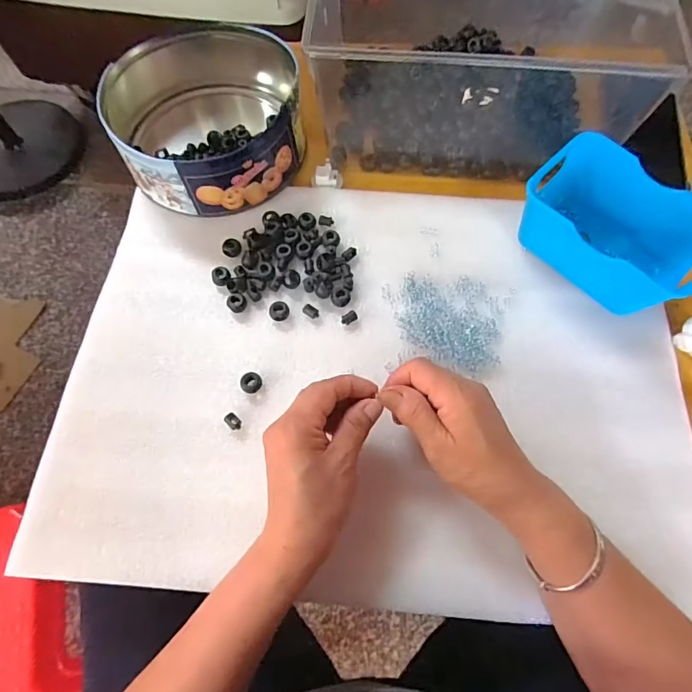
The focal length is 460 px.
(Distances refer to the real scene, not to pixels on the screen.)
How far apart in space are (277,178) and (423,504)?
335 mm

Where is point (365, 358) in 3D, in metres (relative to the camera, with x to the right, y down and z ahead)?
(0.017, 0.011, 0.400)

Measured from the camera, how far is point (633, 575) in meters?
0.295

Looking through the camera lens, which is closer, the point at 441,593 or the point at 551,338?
the point at 441,593

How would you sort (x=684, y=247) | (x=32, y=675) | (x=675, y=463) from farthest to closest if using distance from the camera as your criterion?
(x=32, y=675)
(x=684, y=247)
(x=675, y=463)

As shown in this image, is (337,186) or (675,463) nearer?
(675,463)

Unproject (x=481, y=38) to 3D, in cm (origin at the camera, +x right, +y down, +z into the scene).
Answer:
(14.5, -33.0, 48.8)

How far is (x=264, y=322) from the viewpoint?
415 millimetres

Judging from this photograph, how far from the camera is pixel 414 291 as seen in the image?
0.421m

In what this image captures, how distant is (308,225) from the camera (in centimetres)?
44.5

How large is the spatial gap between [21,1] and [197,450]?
1087 mm

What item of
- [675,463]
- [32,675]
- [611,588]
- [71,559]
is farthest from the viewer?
[32,675]

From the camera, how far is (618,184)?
415 mm

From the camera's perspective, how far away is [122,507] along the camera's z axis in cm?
34.9

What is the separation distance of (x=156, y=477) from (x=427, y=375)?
0.228m

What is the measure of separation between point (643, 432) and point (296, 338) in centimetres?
29.9

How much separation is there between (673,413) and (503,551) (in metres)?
0.184

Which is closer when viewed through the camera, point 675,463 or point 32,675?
point 675,463

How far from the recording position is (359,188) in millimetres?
484

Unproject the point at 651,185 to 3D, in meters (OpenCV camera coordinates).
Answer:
(0.267, -0.140, 0.397)

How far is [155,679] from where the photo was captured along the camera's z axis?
0.269m

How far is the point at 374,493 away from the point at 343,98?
0.427 metres

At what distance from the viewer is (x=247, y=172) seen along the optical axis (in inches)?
16.67
